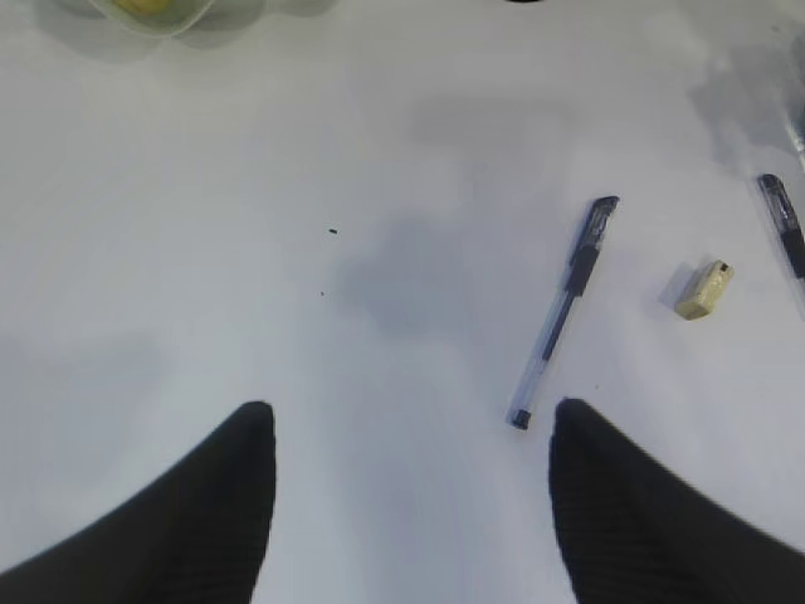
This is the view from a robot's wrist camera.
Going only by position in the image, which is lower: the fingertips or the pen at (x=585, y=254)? the fingertips
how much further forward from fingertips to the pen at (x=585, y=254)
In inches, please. 9.4 in
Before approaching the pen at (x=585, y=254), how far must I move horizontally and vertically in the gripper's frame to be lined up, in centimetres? 10.1 cm right, then 4.1 cm down
